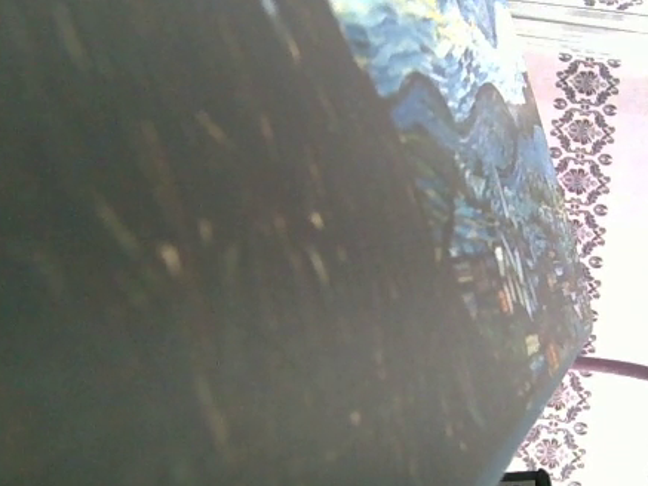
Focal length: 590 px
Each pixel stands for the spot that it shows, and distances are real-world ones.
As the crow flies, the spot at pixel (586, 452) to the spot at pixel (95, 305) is 65 centimetres.
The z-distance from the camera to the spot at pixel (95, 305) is 4 centimetres.
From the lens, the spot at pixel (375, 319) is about 6 centimetres away.
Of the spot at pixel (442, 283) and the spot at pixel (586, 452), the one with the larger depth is the spot at pixel (586, 452).
